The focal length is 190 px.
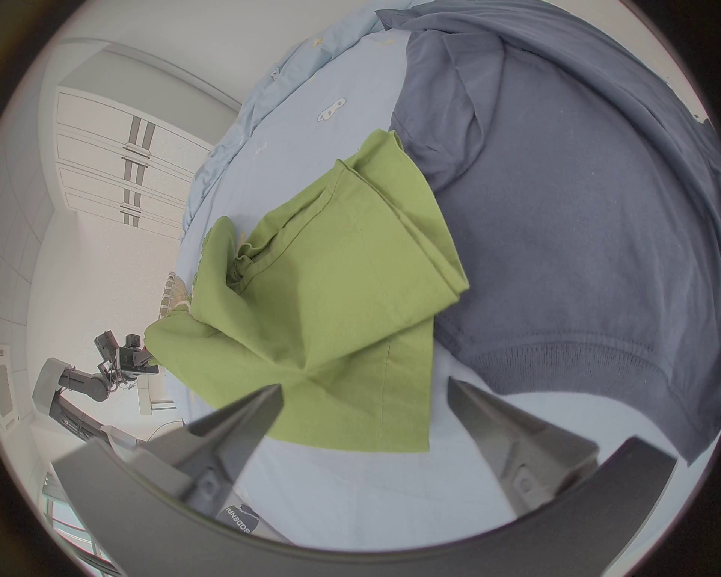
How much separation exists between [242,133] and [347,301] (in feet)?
2.357

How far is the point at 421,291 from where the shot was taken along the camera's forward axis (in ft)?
0.294

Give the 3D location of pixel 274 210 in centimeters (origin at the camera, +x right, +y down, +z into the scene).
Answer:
(-8.8, -8.0, 18.2)

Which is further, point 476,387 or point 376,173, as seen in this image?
point 376,173

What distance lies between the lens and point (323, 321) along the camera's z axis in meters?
0.124

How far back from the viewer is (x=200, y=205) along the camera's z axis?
0.746 m

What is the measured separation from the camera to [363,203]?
11.8 cm

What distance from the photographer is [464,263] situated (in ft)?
0.292

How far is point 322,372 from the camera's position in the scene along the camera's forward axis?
0.399 feet

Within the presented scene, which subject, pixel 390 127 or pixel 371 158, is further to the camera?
pixel 390 127

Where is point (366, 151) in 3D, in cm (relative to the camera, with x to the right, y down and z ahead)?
(0.5, -9.6, 11.9)

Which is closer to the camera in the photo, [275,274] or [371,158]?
[371,158]

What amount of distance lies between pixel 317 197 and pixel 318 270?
2.77 inches

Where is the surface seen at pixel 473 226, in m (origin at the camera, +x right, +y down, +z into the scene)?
(0.058, -0.032, 0.087)

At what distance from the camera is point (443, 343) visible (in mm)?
93

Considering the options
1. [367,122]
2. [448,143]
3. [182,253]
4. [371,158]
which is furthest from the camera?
[182,253]

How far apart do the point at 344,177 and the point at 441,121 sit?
0.279 ft

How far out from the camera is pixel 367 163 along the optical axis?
123mm

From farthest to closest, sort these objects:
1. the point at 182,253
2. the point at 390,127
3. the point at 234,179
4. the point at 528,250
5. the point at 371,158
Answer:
the point at 182,253 → the point at 234,179 → the point at 390,127 → the point at 371,158 → the point at 528,250

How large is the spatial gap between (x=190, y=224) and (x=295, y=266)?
1188 millimetres

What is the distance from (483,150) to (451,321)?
0.102m

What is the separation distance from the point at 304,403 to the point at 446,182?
170 millimetres

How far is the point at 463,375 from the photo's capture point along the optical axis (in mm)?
87
